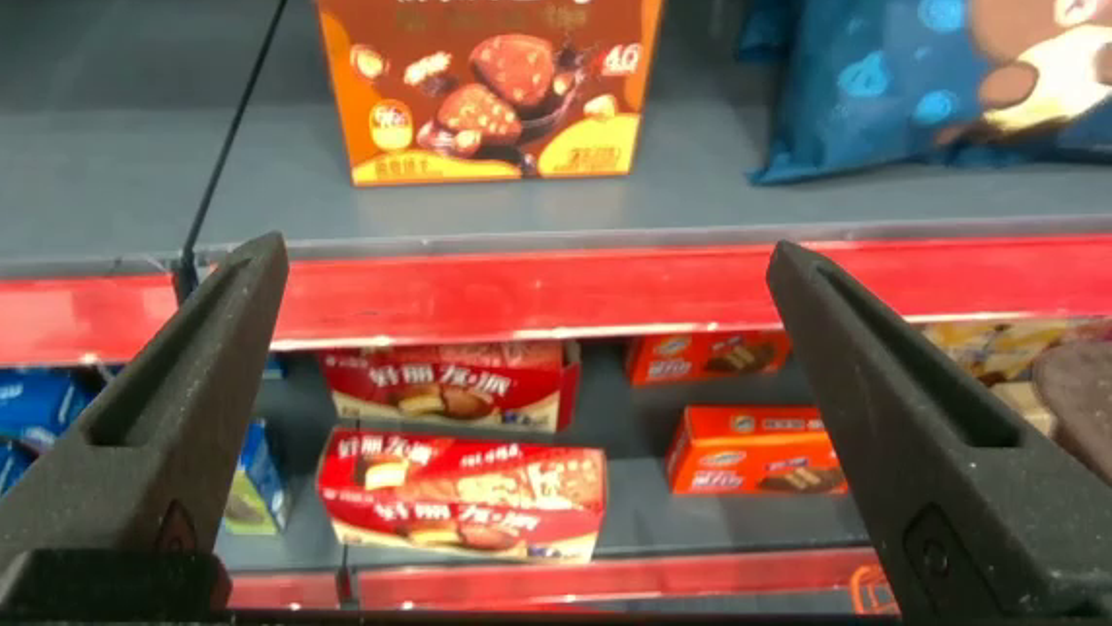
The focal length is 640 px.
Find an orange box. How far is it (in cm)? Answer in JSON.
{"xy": [747, 450], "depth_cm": 58.2}
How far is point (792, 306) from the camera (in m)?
0.113
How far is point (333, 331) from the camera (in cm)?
29.6
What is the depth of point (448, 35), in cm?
25.3
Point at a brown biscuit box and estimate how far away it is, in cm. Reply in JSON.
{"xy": [492, 20], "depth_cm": 24.8}
